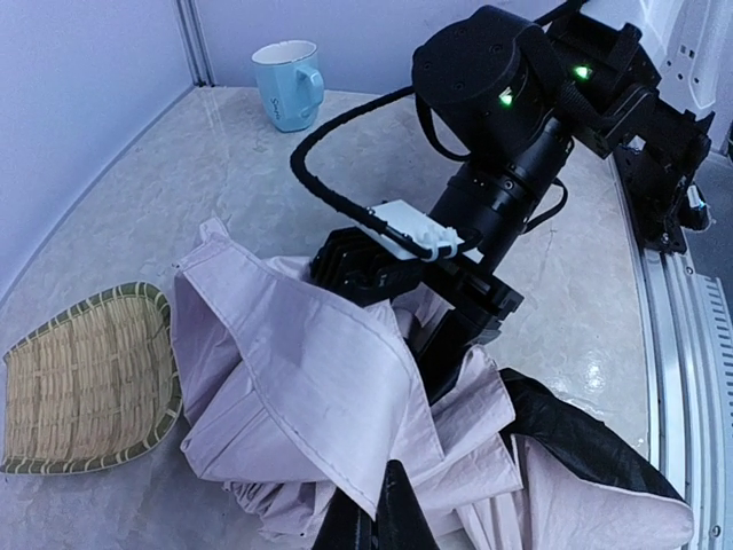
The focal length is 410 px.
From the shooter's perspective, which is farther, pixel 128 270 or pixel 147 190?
pixel 147 190

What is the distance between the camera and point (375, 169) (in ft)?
1.544

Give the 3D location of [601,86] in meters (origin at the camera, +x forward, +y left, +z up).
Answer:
(0.192, -0.137, 0.111)

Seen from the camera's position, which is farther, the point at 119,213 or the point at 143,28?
the point at 143,28

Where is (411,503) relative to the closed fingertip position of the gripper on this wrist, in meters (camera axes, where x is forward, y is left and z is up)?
(-0.023, -0.007, 0.005)

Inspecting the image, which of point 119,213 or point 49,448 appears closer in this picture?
point 49,448

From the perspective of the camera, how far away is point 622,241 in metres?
0.389

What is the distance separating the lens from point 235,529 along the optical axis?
23.7 centimetres

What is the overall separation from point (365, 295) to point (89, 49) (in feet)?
1.943

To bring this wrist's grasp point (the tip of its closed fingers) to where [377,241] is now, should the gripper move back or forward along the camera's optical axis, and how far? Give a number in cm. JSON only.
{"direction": "forward", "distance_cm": 8.9}

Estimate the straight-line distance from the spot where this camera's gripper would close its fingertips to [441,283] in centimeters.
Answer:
14.9

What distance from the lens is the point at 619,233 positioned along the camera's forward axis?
0.396 metres

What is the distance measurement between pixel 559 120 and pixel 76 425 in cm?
43.3

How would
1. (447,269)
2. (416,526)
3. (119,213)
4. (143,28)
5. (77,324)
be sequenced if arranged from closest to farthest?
(416,526) < (447,269) < (77,324) < (119,213) < (143,28)

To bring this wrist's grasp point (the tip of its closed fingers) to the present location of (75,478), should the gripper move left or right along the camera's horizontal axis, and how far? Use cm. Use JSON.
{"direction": "left", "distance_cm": 25.0}

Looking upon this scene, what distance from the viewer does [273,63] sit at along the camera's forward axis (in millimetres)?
430

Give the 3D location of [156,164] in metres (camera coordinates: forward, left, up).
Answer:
(0.510, 0.302, 0.159)

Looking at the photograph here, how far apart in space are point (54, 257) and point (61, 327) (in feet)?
0.526

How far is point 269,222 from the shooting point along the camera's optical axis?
421 mm

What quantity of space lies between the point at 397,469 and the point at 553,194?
0.432 metres

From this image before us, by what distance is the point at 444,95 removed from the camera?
17.3 centimetres

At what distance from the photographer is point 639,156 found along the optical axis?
41.1 cm

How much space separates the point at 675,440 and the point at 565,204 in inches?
11.03

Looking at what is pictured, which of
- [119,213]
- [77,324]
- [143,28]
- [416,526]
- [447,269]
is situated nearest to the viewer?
[416,526]

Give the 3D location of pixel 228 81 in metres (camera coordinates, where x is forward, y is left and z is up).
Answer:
(0.728, 0.284, 0.395)

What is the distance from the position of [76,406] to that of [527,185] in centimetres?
39.6

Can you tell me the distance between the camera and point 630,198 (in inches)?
16.47
